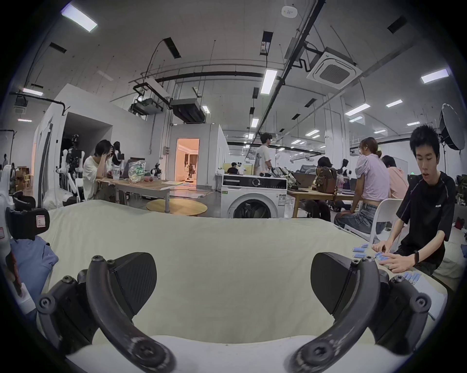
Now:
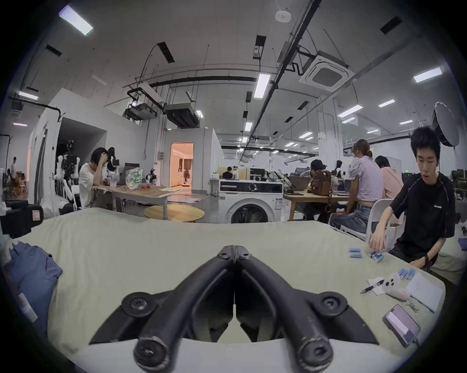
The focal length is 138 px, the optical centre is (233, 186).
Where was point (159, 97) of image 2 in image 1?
[165, 92]
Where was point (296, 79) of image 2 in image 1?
[303, 75]
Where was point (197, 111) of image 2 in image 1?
[203, 106]
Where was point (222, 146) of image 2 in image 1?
[229, 142]
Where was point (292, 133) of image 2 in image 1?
[299, 131]
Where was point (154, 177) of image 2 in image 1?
[159, 171]
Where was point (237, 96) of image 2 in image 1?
[244, 92]
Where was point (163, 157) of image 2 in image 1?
[169, 152]
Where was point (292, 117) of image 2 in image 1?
[299, 114]
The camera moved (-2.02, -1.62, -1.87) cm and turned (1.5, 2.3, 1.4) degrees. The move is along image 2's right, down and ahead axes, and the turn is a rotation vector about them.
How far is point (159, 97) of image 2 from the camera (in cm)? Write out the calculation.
Same point in image 1: (165, 92)
Lens distortion: too large to triangulate
Estimated depth ≈ 350.3 cm
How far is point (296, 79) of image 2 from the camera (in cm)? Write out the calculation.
Same point in image 1: (303, 75)
Lens distortion: too large to triangulate
Estimated depth ≈ 420.4 cm
